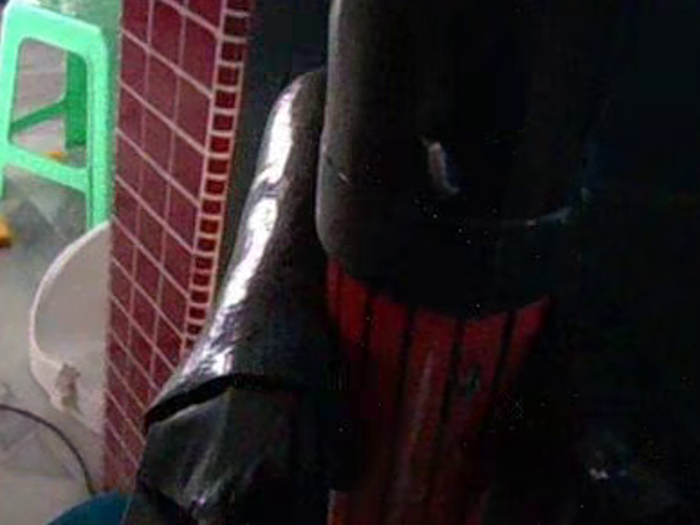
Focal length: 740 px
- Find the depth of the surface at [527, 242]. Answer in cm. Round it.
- Depth: 6 centimetres.
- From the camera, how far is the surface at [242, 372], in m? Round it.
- 0.06 metres.
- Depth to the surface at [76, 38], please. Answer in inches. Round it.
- 50 inches, roughly.
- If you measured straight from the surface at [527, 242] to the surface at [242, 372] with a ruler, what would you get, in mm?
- About 25 millimetres apart.
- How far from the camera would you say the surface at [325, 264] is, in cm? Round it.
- About 7 centimetres.
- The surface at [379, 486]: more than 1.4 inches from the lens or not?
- Yes.
